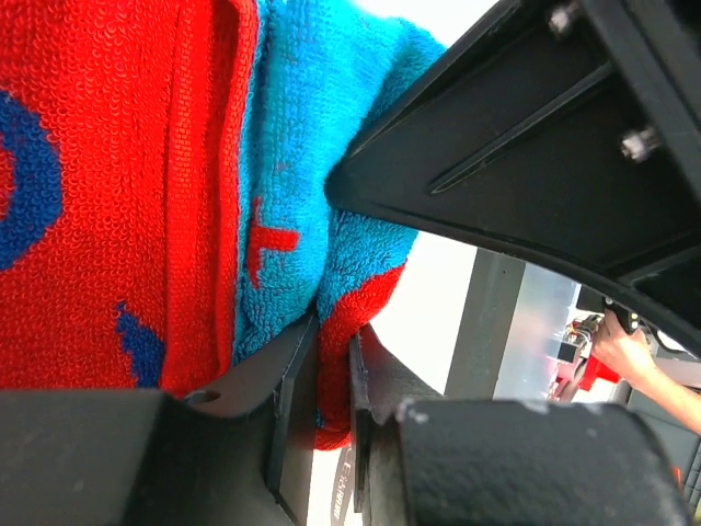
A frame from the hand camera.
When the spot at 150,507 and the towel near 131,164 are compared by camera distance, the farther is the towel near 131,164.
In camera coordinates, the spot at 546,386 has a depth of 713 mm.
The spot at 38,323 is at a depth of 83 mm.
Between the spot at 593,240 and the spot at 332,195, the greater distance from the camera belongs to the spot at 332,195.
